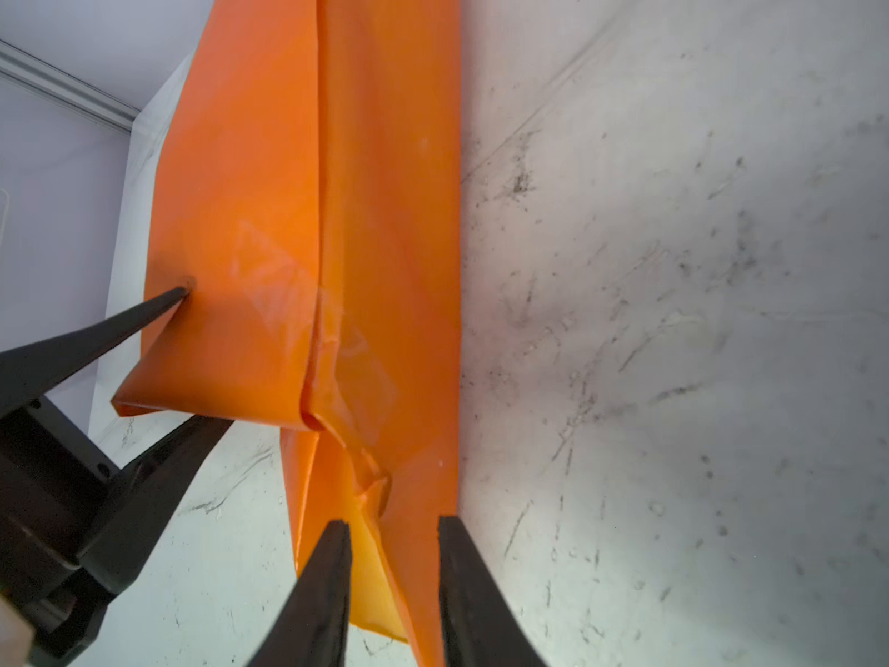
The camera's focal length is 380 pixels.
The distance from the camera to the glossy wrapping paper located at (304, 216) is 109 millimeters.
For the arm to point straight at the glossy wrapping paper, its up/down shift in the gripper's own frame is 66 millimeters up.
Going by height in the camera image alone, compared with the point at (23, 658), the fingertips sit higher.
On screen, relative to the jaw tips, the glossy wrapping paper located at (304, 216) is higher.
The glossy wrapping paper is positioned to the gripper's left.
